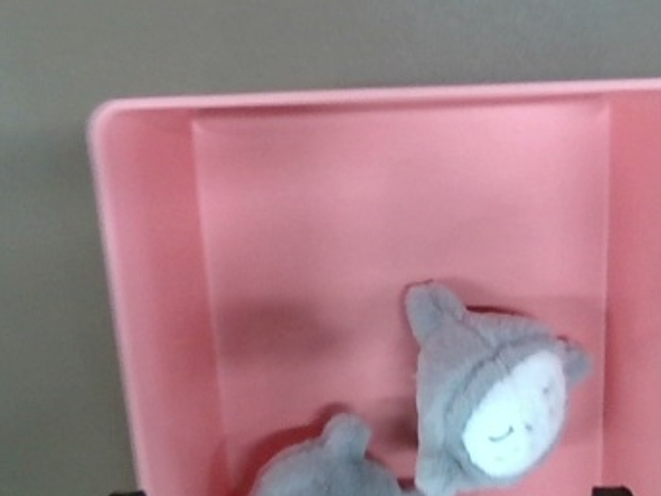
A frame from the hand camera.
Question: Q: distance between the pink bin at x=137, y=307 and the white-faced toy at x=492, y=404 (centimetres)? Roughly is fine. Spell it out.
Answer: seventeen centimetres

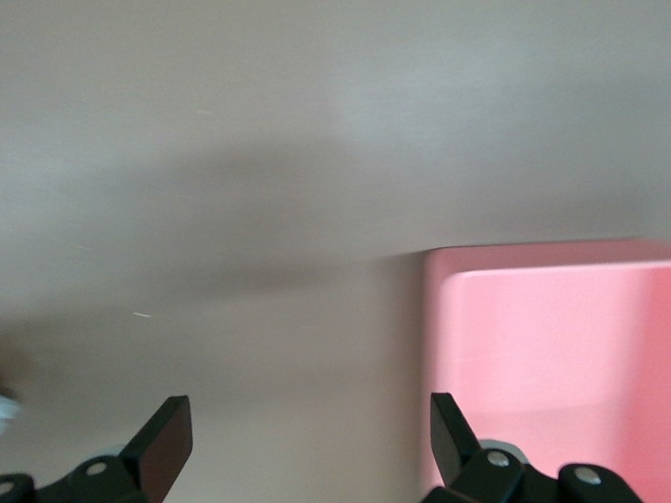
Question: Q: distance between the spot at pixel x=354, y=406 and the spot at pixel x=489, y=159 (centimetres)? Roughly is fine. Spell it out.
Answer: twenty-nine centimetres

